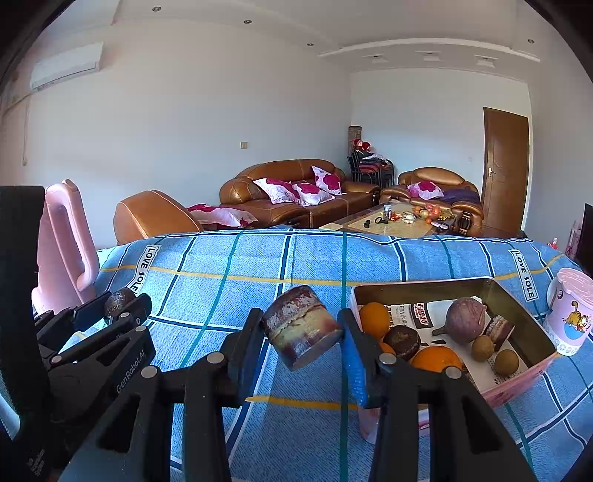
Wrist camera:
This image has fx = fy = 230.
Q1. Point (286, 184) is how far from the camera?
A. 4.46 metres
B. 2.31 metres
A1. B. 2.31 metres

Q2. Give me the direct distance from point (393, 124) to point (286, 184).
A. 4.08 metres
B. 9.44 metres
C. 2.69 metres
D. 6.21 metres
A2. C. 2.69 metres

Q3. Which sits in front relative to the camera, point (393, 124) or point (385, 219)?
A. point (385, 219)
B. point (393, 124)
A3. A. point (385, 219)

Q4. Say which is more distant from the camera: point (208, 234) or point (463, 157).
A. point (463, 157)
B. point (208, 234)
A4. A. point (463, 157)

